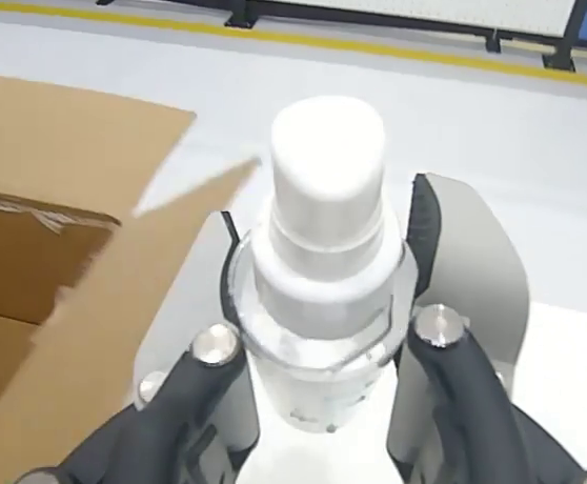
From where the picture was taken, the spot at [353, 94] is about 1875 millimeters away.
From the viewpoint of this photo, the white bottle near [327, 165] is 68 millimeters away.
Between the spot at [505, 179] and the spot at [367, 175], the lens is nearest to the spot at [367, 175].
